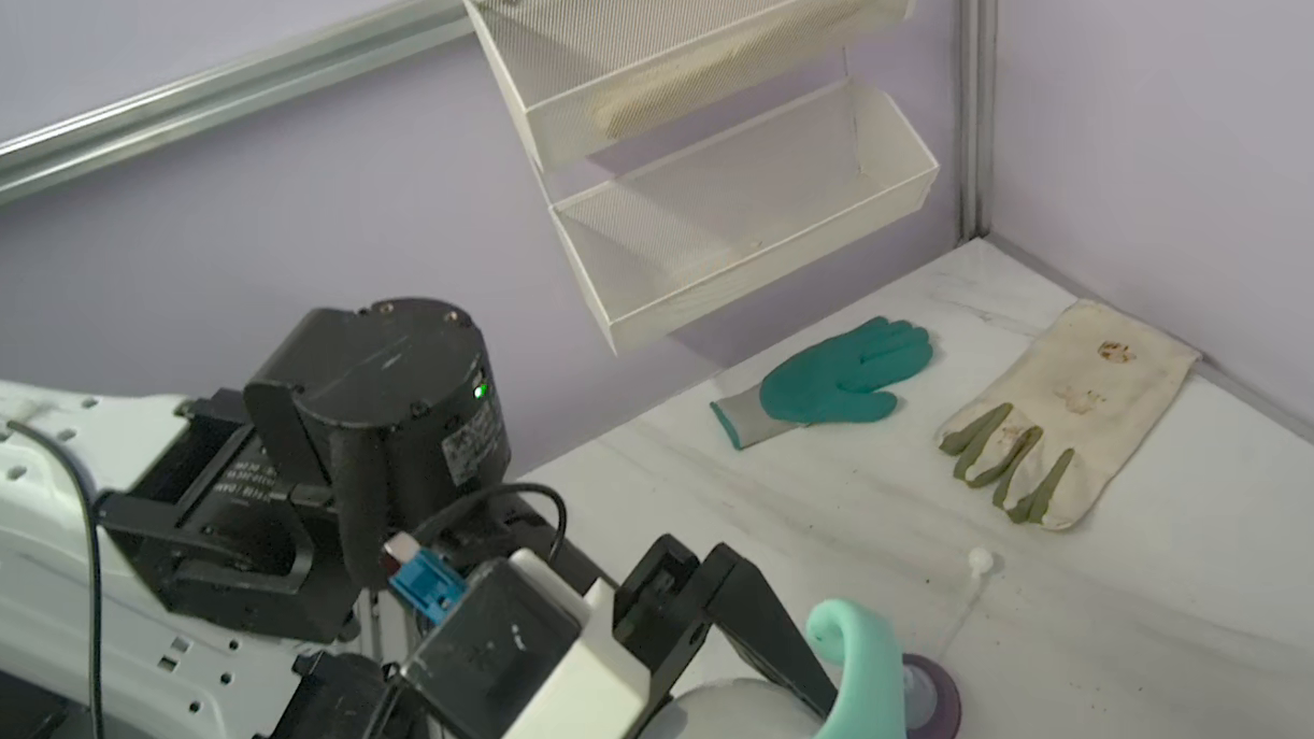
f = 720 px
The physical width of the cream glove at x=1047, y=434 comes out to 5.1in.
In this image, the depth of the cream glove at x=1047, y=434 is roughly 25.0in.
